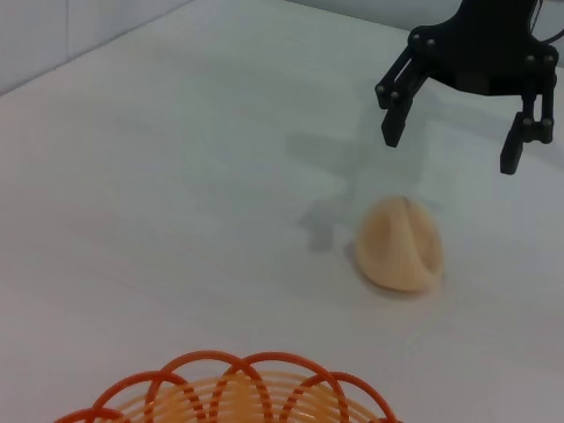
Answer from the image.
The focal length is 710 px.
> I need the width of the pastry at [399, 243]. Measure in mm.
Best guess: 56 mm.
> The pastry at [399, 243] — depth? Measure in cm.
Its depth is about 43.7 cm.
